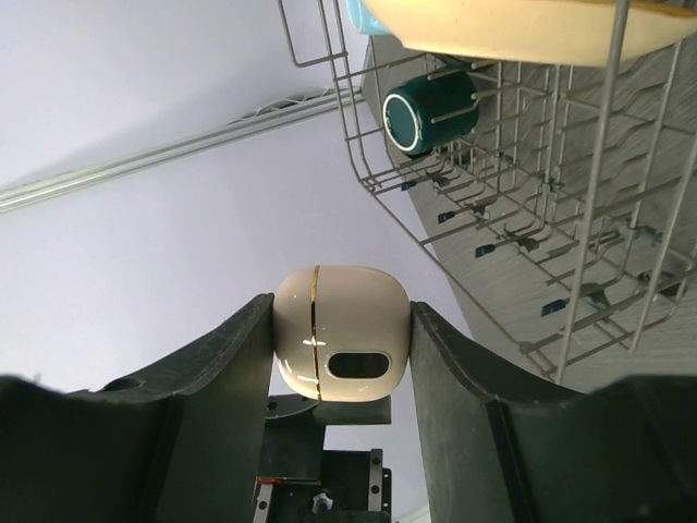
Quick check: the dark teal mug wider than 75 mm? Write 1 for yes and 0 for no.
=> 1
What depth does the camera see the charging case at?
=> ~134 mm
